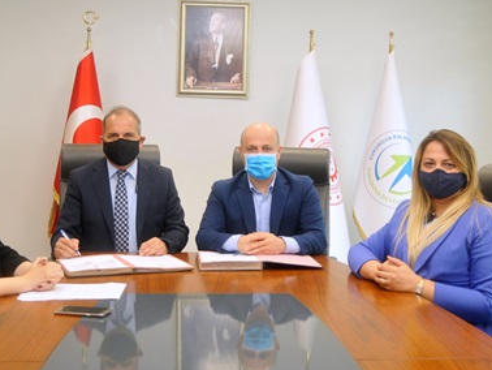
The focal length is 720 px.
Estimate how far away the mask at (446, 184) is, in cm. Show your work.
Edge pixels: (419, 184), (467, 180)
Actual size ≈ 14.5 cm
Size in the image = sqrt((467 - 419)^2 + (184 - 180)^2) = 48 px
Depth = focal length * actual size / size in the image = 720 * 14.5 / 48 = 217.5 cm
